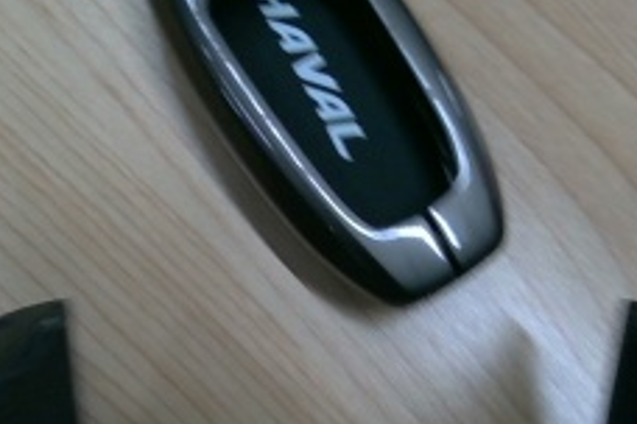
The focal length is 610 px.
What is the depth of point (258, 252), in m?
0.117
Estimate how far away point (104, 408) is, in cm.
11.3
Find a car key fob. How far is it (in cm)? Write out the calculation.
Position in the image: (333, 101)
Edges: (240, 153), (427, 40)
Size in the image = sqrt((427 - 240)**2 + (153 - 40)**2) = 218 px
True size ~ 3.9 cm
Distance = focal length * true size / size in the image = 610 * 3.9 / 218 = 10.9 cm
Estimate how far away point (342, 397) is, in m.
0.114
